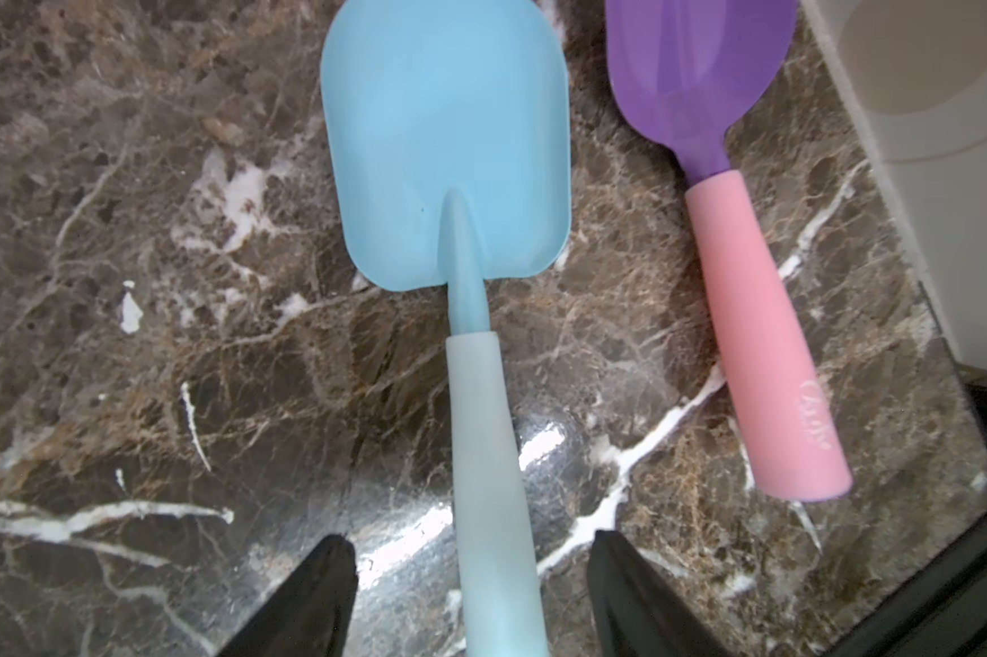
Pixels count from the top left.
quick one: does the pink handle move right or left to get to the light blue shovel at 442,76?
left
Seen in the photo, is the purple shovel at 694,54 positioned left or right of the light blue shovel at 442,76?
right
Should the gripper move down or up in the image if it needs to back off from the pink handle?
down
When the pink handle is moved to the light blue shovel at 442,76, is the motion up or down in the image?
up
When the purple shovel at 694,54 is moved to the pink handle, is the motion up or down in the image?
down
